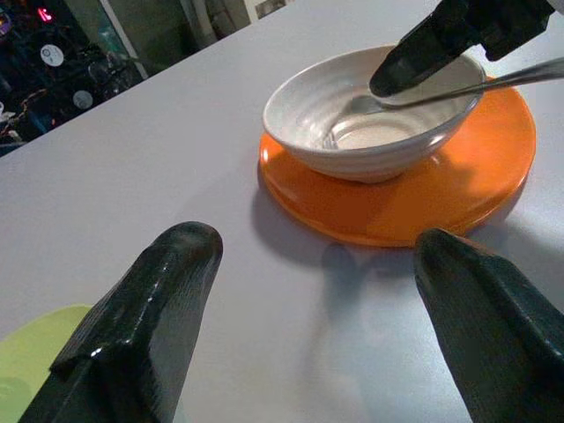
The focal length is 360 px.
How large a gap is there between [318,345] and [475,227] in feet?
0.39

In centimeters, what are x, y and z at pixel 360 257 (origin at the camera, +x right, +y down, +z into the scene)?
(4.6, 3.0, 22.6)

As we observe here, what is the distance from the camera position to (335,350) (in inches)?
7.48

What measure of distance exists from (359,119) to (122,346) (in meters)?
0.28

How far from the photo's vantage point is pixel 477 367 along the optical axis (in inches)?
2.86

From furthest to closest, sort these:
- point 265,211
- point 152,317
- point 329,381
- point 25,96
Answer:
point 25,96, point 265,211, point 329,381, point 152,317

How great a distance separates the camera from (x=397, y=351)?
181 mm

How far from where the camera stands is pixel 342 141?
29.7 cm

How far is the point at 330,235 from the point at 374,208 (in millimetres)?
36

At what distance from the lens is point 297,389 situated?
0.592 ft

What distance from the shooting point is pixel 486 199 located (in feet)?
0.74

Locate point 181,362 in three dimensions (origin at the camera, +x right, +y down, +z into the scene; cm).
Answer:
(-2.3, 3.3, 7.8)

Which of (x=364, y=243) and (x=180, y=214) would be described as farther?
(x=180, y=214)

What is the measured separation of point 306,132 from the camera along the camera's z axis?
0.948 feet

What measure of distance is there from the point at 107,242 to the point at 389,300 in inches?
9.59

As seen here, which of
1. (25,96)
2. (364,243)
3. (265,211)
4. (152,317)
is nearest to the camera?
(152,317)

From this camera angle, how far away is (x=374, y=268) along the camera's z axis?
0.22 m

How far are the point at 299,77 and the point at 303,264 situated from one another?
0.16m

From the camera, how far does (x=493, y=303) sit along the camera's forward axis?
0.215ft

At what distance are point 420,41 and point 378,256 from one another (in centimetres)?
12.9

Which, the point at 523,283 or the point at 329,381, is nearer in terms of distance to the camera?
the point at 523,283

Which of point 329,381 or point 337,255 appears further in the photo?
point 337,255

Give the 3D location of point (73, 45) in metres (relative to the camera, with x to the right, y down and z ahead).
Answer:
(-0.518, -0.397, 0.863)
